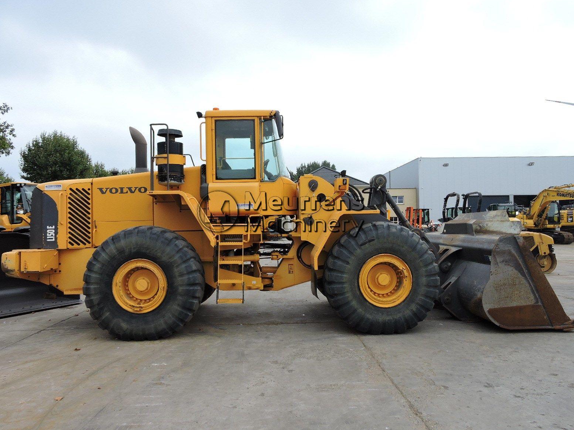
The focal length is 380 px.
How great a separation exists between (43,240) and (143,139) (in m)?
2.15

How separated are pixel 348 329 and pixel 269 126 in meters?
3.01

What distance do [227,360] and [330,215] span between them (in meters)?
2.27

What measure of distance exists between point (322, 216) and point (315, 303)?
241cm

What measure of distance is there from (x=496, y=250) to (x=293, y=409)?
342 centimetres

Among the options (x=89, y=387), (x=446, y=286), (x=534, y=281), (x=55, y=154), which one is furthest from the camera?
(x=55, y=154)

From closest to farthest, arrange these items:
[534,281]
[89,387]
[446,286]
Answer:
1. [89,387]
2. [534,281]
3. [446,286]

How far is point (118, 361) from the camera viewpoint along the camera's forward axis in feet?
13.4

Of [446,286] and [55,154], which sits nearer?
[446,286]

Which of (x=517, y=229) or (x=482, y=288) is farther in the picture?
(x=517, y=229)

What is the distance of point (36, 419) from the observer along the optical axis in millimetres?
2920

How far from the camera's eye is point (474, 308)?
16.8 ft

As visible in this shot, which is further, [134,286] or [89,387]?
[134,286]

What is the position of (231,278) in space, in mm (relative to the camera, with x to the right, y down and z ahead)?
(-762, 866, 5204)

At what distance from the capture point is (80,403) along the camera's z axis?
10.4ft

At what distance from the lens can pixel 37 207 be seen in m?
5.43

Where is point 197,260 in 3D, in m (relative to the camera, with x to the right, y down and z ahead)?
(-1.15, 0.58, 4.90)

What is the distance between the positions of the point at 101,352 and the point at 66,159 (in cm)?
2814

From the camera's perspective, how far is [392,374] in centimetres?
363

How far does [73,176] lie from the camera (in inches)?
1112

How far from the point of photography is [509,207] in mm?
22873

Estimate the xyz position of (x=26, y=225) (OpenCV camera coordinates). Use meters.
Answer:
(-8.84, 0.36, 12.90)

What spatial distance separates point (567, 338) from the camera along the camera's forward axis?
15.1ft
